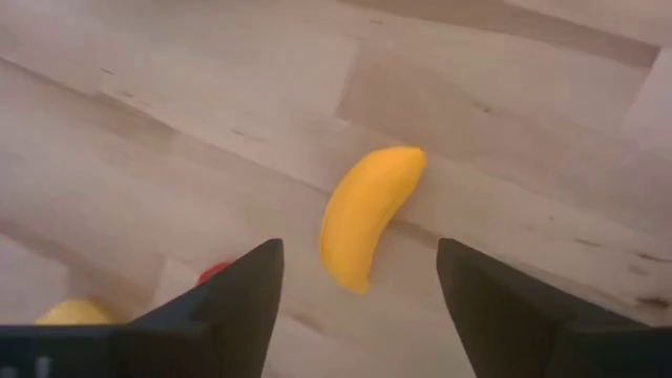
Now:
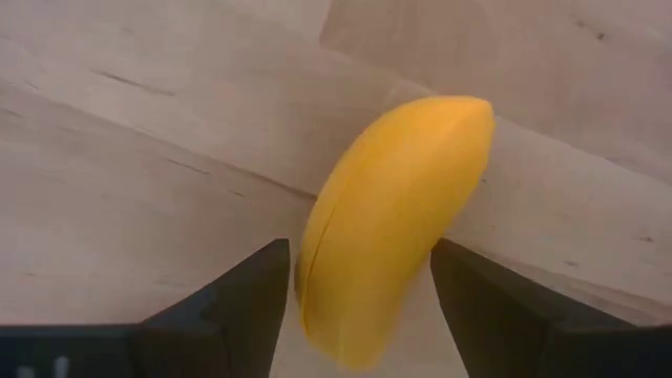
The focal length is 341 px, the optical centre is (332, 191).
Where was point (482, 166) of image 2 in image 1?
[415, 178]
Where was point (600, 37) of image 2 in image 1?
[486, 111]
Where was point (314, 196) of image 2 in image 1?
[330, 195]
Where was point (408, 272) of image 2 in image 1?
[374, 233]
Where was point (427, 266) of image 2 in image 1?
[394, 236]
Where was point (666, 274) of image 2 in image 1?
[546, 250]
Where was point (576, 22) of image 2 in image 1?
[472, 102]
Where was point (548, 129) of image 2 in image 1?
[461, 160]
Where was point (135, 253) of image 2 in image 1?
[240, 221]
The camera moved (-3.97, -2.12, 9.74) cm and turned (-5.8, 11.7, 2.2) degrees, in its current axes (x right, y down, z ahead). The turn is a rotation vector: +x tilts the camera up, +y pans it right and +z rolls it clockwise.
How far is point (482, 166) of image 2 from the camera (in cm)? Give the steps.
Match in image 1: (415, 178)
Lens distortion: small
Corrected for the turn = (415, 178) rotated by (5.8, -11.7, -2.2) degrees = (343, 142)
Parallax in x = 343 - 482 = -139 px
Pixels from centre = 343 - 332 = 11 px
Depth = (focal length * move right - pixels from centre * move ahead) / parallax = (341 * (-3.97) - 11 * 9.74) / (-139) = (-1353.77 - 107.14) / (-139) = -1460.91 / (-139) = 10.5 cm
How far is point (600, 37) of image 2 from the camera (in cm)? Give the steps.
Match in image 1: (486, 111)
Lens distortion: small
Corrected for the turn = (486, 111) rotated by (5.8, -11.7, -2.2) degrees = (408, 76)
Parallax in x = 408 - 600 = -192 px
Pixels from centre = 408 - 332 = 76 px
Depth = (focal length * move right - pixels from centre * move ahead) / parallax = (341 * (-3.97) - 76 * 9.74) / (-192) = (-1353.77 - 740.24) / (-192) = -2094.01 / (-192) = 10.9 cm
